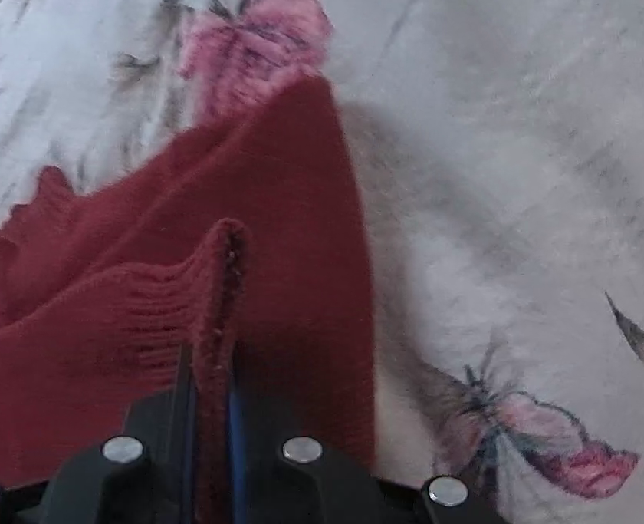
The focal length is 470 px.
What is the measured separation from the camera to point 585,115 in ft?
0.461

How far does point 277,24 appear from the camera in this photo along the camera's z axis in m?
0.205

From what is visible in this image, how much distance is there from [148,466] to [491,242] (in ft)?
0.413

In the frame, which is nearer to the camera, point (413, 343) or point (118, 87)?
point (413, 343)

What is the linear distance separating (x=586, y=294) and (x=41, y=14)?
0.454 m

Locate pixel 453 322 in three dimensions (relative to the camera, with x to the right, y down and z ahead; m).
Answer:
(0.045, 0.020, 0.156)

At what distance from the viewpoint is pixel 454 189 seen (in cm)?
16.1

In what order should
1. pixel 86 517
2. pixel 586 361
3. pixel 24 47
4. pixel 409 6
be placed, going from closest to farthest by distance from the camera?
1. pixel 86 517
2. pixel 586 361
3. pixel 409 6
4. pixel 24 47

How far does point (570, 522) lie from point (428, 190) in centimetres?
12.9

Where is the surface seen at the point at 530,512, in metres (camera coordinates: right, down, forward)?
(0.077, 0.085, 0.137)

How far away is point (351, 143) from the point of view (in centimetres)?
18.1

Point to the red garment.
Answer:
(149,280)

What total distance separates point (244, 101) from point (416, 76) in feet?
0.277

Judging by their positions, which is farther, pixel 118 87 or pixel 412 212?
pixel 118 87

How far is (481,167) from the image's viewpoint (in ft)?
0.517

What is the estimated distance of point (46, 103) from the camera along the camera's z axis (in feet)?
1.005

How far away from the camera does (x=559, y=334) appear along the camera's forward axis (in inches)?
5.57

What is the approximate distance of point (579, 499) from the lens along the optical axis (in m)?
0.130
